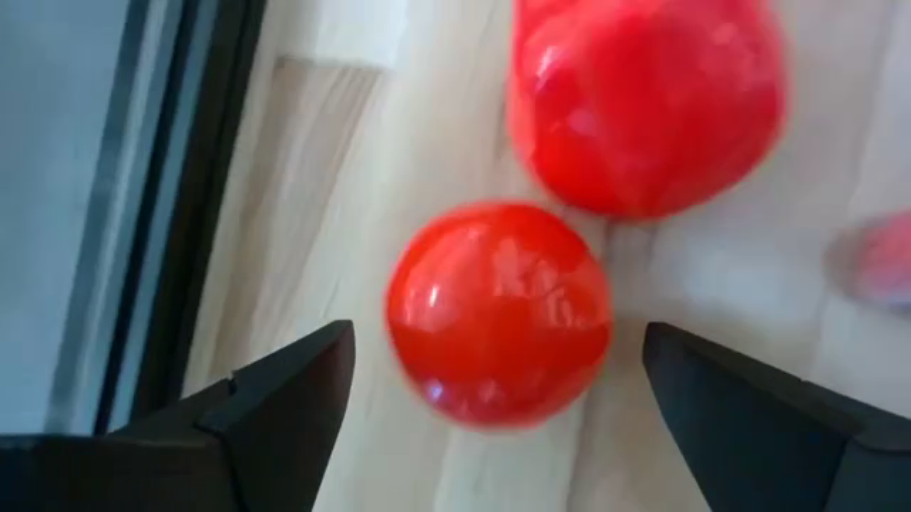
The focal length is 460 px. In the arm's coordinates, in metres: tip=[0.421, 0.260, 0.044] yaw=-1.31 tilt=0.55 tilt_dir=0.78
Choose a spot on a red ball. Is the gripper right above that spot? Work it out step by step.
Red ball: at (498, 312)
Spot straight below the gripper: (501, 341)
Error right in the image: about 0.002 m
Error up in the image: about 0.007 m
Image right, in the arm's axes = (cos(yaw), sin(yaw)) = (cos(-1.31), sin(-1.31)) = (0.258, -0.966)
Image up, in the arm's axes = (-sin(yaw), cos(yaw)) = (0.966, 0.258)
Move = error right * image right + error up * image up = 0.002 * (0.258, -0.966) + 0.007 * (0.966, 0.258) = (0.007, 0.000) m
Target = tip + move = (0.421, 0.260) + (0.007, 0.000) = (0.428, 0.260) m
Distance to move = sqrt(0.007^2 + 0.000^2) = 0.007 m
Lined up (within 0.02 m)? 0.007 < 0.02, so yes
